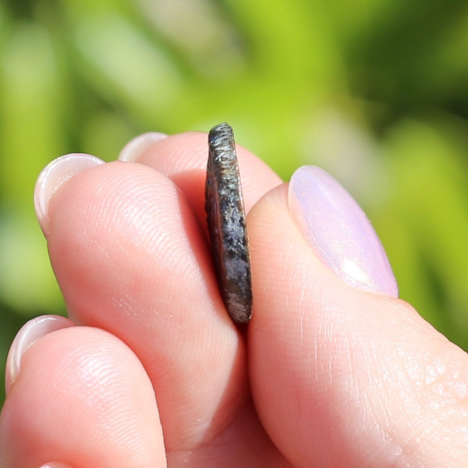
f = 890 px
Question: From end to end, how long is the dark patinated coin seen at (227, 224) in centimeters? Answer in a sentence.
Answer: End to end, the dark patinated coin seen at (227, 224) spans about 1.8 centimeters.

Question: depth of the dark patinated coin seen at (227, 224)
Use centimeters. Answer in a sentence.
Answer: From where the picture was taken, the dark patinated coin seen at (227, 224) is about 7.9 centimeters away.

